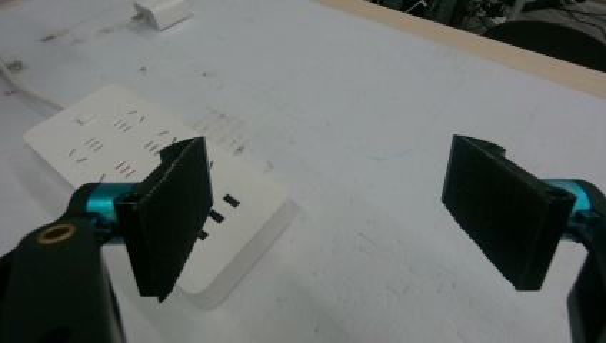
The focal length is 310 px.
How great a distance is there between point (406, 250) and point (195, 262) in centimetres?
13.5

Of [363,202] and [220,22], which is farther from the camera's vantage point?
[220,22]

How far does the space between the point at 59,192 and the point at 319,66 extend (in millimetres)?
269

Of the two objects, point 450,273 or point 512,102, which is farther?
point 512,102

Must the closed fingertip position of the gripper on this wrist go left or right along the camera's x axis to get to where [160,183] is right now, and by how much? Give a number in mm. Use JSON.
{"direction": "left", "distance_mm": 45}

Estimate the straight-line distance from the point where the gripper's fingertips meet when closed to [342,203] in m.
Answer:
0.123

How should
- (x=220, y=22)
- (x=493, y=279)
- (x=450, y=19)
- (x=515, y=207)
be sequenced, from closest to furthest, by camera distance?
1. (x=515, y=207)
2. (x=493, y=279)
3. (x=220, y=22)
4. (x=450, y=19)

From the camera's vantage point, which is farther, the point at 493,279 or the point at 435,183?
the point at 435,183

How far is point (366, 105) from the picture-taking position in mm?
299

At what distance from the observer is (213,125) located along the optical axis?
11.44 inches

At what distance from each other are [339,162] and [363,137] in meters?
0.035

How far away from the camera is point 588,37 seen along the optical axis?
29.82 inches

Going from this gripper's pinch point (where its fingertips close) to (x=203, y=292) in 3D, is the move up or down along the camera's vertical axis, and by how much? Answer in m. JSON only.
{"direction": "down", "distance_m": 0.060}

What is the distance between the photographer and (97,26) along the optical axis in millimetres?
420

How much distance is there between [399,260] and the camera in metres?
0.204

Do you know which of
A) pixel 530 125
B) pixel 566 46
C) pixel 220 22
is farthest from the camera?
pixel 566 46

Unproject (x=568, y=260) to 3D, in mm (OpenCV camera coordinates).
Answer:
(171, 58, 199)

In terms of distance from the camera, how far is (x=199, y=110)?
0.997 feet

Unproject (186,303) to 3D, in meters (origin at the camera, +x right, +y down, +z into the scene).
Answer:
(-0.072, 0.082, 0.192)

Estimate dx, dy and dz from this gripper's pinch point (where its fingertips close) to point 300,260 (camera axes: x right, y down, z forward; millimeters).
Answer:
(-10, 53, 94)

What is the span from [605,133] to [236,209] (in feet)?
1.031

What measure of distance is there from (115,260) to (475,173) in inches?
8.80

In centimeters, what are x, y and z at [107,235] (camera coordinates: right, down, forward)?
(-4.7, 1.5, 7.4)

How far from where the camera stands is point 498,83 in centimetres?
31.2

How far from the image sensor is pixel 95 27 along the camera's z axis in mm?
417

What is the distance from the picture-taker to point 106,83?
339 millimetres
